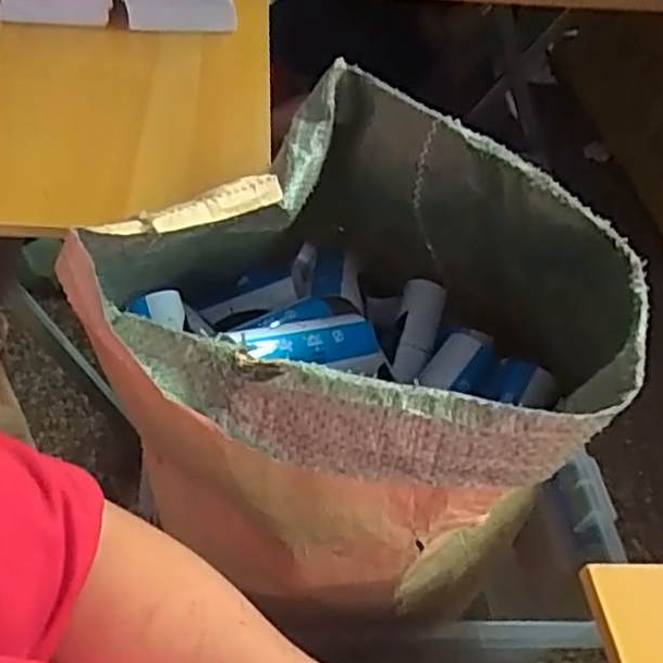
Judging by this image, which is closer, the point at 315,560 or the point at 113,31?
the point at 315,560

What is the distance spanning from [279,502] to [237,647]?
14.1 cm

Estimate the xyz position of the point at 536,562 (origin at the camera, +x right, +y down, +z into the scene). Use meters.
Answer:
(0.243, 0.280, 0.881)

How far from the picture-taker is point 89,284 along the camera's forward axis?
1.193 feet

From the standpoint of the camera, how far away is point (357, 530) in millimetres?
416

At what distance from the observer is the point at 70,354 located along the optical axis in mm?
867

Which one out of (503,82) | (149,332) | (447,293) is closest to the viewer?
(149,332)

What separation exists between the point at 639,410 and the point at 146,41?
969 millimetres

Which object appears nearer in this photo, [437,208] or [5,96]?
[437,208]

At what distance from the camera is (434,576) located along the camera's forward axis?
0.517m

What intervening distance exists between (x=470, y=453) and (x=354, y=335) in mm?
184

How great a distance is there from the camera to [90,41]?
0.845 m

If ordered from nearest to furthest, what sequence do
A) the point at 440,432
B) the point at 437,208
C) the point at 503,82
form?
the point at 440,432
the point at 437,208
the point at 503,82

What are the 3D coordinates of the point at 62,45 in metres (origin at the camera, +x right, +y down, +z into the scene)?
(-0.318, -0.335, 0.839)

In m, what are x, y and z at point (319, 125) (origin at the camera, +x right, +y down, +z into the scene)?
(-0.011, -0.156, 0.565)

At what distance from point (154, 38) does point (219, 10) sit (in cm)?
8.1

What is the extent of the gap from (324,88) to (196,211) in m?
0.211

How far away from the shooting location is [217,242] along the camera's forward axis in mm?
533

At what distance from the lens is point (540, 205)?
0.448 meters

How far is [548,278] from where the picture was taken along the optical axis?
52.2 centimetres

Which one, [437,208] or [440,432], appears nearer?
[440,432]

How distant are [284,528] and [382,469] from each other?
0.328ft

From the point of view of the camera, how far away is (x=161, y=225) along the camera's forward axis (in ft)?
1.331
